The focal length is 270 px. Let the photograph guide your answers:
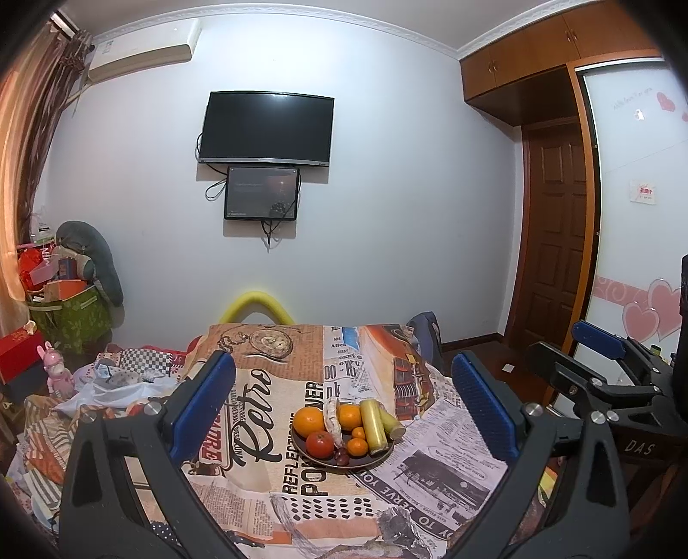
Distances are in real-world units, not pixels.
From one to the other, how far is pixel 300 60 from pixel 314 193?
35.91 inches

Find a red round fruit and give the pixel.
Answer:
(320, 444)

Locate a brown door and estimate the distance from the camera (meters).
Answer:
(554, 258), 1.604 meters

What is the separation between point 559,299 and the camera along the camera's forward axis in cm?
155.5

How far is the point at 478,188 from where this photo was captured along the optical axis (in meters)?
1.80

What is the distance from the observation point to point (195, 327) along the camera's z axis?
1.39 m

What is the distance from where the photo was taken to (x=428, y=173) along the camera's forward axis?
5.386ft

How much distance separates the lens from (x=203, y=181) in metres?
1.25

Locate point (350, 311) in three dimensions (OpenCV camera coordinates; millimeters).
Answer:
(36, 222, 1676)

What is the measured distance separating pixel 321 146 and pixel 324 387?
1.24 m

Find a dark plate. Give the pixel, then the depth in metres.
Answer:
(365,463), 0.363 metres

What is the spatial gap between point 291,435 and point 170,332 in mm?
1344

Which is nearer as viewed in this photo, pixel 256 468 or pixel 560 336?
pixel 256 468

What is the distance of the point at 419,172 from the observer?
161.9 cm

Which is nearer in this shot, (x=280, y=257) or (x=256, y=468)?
(x=256, y=468)

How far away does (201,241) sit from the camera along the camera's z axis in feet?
4.31

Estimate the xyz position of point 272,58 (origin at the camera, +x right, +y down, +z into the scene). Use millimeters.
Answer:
(-447, -1352, 1177)

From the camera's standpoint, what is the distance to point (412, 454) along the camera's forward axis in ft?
1.31

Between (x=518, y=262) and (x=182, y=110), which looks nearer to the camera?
(x=182, y=110)

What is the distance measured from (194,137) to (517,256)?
2.58m

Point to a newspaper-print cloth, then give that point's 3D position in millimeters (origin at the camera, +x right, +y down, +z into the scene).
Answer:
(438, 468), at (165, 337, 354)
